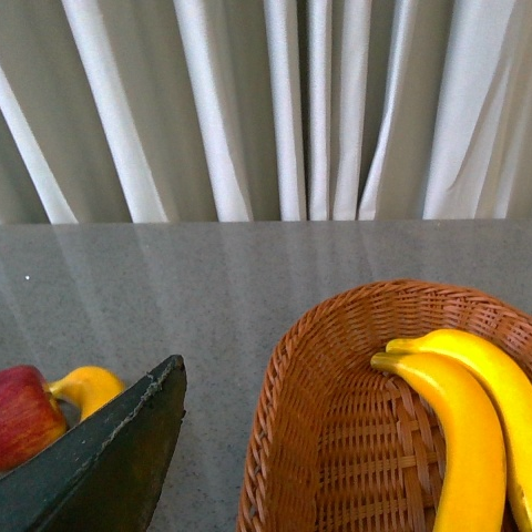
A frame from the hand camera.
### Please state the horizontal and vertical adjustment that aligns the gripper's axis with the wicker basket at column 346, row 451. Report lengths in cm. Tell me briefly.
The gripper should go 0.2 cm right and 21.1 cm down.

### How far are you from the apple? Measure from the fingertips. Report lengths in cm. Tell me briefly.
The apple sits 32.2 cm from the gripper's fingertips.

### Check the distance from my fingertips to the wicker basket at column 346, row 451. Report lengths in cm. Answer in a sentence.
From the fingertips, the distance to the wicker basket comes to 25.4 cm.

